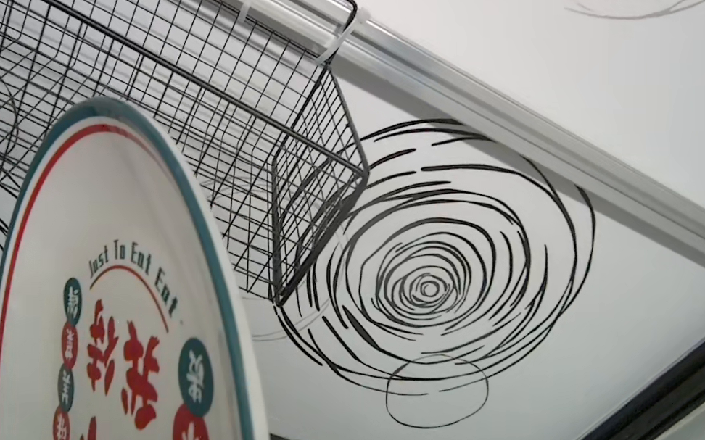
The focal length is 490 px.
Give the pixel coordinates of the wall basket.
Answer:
[29, 22]

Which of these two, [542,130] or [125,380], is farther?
[542,130]

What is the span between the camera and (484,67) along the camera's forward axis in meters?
0.405

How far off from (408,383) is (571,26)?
379 millimetres

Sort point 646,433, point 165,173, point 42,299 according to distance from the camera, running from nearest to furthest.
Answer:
point 165,173
point 42,299
point 646,433

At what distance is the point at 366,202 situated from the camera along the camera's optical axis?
0.461m

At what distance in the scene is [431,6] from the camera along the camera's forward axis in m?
0.372

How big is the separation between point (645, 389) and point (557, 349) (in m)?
0.122

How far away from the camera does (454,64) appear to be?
39.6 centimetres

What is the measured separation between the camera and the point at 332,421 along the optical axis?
0.602 m

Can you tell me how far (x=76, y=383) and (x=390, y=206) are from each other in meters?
0.342

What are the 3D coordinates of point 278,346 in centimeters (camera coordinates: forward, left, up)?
(53.4, 8.5, -12.9)

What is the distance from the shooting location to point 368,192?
0.456 m

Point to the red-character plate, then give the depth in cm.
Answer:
[106, 362], 14.6 cm

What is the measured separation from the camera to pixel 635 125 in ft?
1.499

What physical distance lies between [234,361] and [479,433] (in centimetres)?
63.0

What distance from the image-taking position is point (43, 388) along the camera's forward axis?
168mm

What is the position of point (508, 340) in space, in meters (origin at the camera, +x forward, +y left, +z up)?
(0.577, -0.161, -0.120)

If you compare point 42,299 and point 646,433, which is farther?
point 646,433
